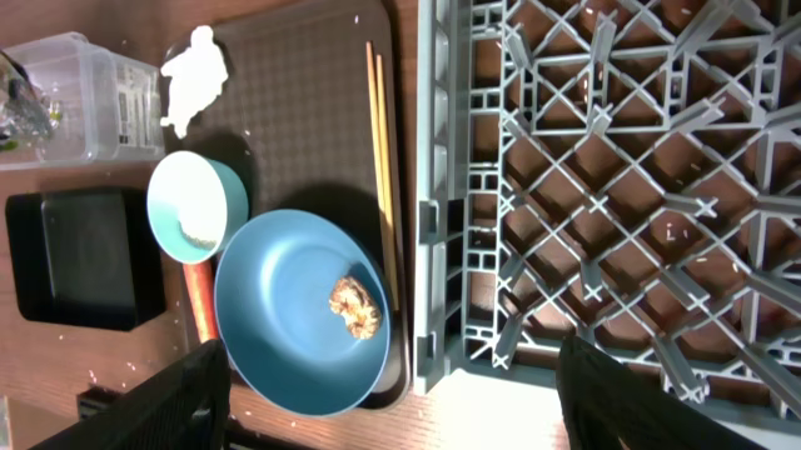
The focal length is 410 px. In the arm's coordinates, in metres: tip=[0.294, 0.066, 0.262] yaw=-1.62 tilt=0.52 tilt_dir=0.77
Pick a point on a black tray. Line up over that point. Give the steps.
Black tray: at (282, 129)
Going straight down, the gripper lands at: (521, 241)
Gap right in the image ≈ -0.245 m
Gap up in the image ≈ 0.105 m
Image right, in the arm's axes = (cos(yaw), sin(yaw)) = (cos(-1.62), sin(-1.62)) = (-0.049, -0.999)
Image up, in the arm's axes = (-sin(yaw), cos(yaw)) = (0.999, -0.049)
Move = gap right · image right + gap up · image up = -0.245 · (-0.049, -0.999) + 0.105 · (0.999, -0.049) = (0.117, 0.240) m
Goal = tip + move = (0.294, 0.066) + (0.117, 0.240) = (0.411, 0.306) m
Length of the move = √(0.117² + 0.240²) = 0.267 m
Lined up already (within 0.02 m)? 0.267 ≥ 0.02, so no
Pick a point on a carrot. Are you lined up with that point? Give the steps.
Carrot: at (198, 275)
Going straight down, the gripper lands at: (521, 241)
Gap right in the image ≈ -0.352 m
Gap up in the image ≈ -0.057 m
Image right, in the arm's axes = (cos(yaw), sin(yaw)) = (cos(-1.62), sin(-1.62)) = (-0.049, -0.999)
Image up, in the arm's axes = (-sin(yaw), cos(yaw)) = (0.999, -0.049)
Move = gap right · image right + gap up · image up = -0.352 · (-0.049, -0.999) + (-0.057) · (0.999, -0.049) = (-0.040, 0.354) m
Goal = tip + move = (0.294, 0.066) + (-0.040, 0.354) = (0.254, 0.420) m
Length of the move = √((-0.040)² + 0.354²) = 0.356 m
Lined up (within 0.02 m)? 0.356 ≥ 0.02, so no
